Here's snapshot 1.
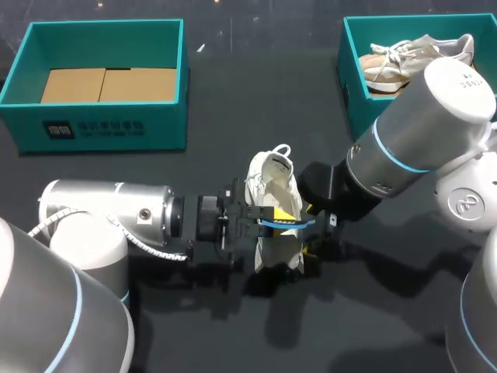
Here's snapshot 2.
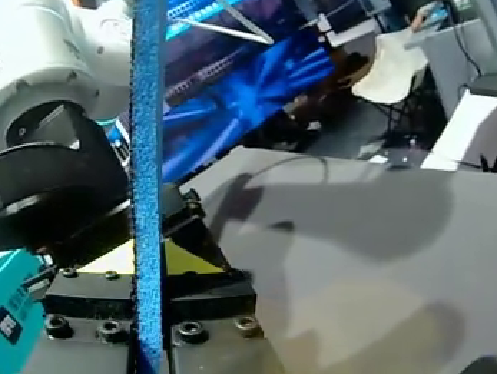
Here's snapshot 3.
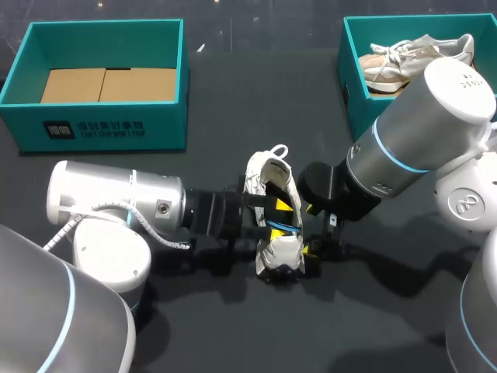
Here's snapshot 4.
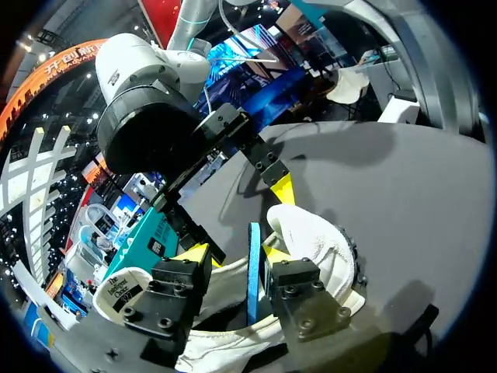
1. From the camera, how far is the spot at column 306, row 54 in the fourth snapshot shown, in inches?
About 125.5 inches
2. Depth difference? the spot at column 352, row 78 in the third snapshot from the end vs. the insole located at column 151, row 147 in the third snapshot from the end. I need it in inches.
About 131.3 inches
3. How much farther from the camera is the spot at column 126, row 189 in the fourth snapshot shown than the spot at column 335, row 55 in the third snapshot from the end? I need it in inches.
64.4 inches
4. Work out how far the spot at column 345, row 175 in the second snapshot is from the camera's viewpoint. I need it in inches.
About 17.8 inches
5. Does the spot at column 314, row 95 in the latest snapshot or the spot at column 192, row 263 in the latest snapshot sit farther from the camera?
The spot at column 314, row 95 in the latest snapshot
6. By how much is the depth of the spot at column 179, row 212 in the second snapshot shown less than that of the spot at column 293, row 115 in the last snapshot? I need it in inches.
111.4 inches
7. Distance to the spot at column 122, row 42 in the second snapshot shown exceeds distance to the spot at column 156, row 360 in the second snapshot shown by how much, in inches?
About 6.9 inches
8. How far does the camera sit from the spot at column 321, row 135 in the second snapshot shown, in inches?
About 112.0 inches
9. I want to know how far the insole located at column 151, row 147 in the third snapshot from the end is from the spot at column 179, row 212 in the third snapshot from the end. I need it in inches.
About 3.5 inches
